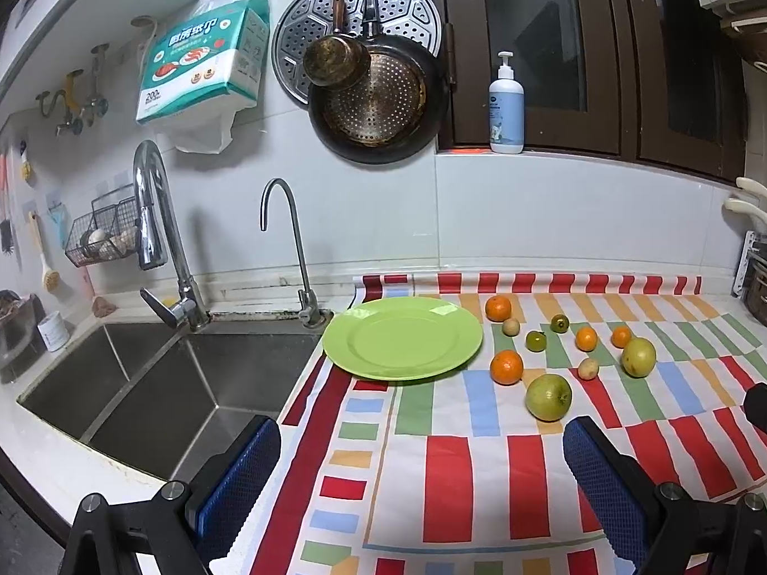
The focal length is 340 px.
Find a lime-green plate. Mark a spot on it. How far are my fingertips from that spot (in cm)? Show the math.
Where the fingertips would meet: at (421, 410), depth ≈ 13.1 cm
Lime-green plate: at (392, 338), depth ≈ 48.7 cm
Ahead = object depth − fingertip depth = 48.7 − 13.1 = 35.6 cm
Right of the fingertips ≈ -4.0 cm
Down from the fingertips ≈ -1.1 cm
Straight-line distance = √(ahead² + right² + down²) = √(35.6² + (-4.0)² + (-1.1)²) = 35.8 cm
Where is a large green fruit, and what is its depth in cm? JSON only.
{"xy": [548, 399], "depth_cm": 31.9}
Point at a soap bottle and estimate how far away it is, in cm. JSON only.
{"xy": [507, 94], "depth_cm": 46.1}
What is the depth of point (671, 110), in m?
0.468
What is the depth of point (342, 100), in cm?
43.8
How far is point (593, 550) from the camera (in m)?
0.202
